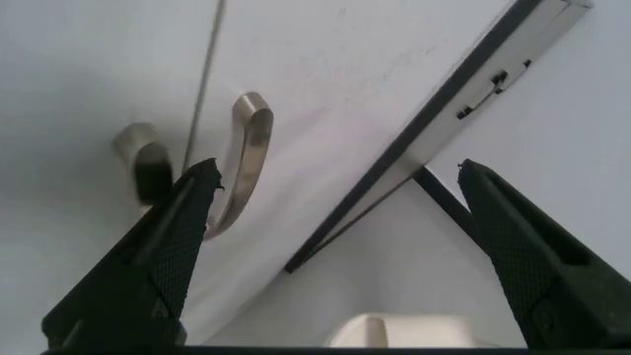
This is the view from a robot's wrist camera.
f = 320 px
Q: Which is farther from the spot the photo was taken from, the spot at 621,35 or the spot at 607,223? Reply in plain English.
A: The spot at 607,223, by depth.
Q: How far is the spot at 605,142 from me, looking through this camera? Answer in millimeters. Reply in plain English.
A: 790 mm, roughly.
Q: At what distance from the camera does the spot at 585,45 appear? Answer in millimeters. Reply in plain English.
A: That's 744 mm.
